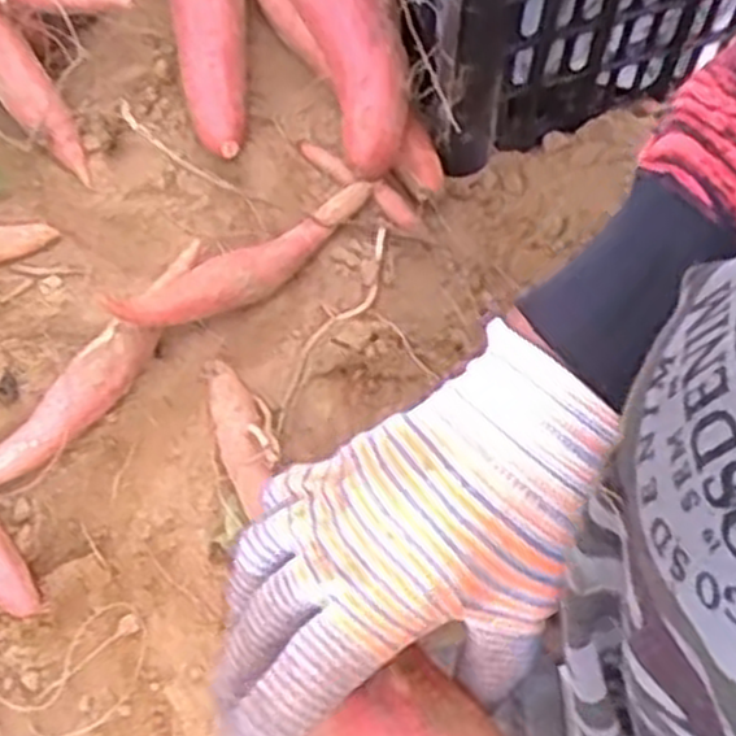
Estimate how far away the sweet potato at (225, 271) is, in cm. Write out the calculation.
Edges: (114, 318), (370, 196)
Real size ≈ 17.2 cm
Apparent size = sqrt((370 - 114)^2 + (318 - 196)^2) = 284 px
Focal length ≈ 1040 px
Distance = focal length * real size / apparent size = 1040 * 17.2 / 284 = 63.0 cm
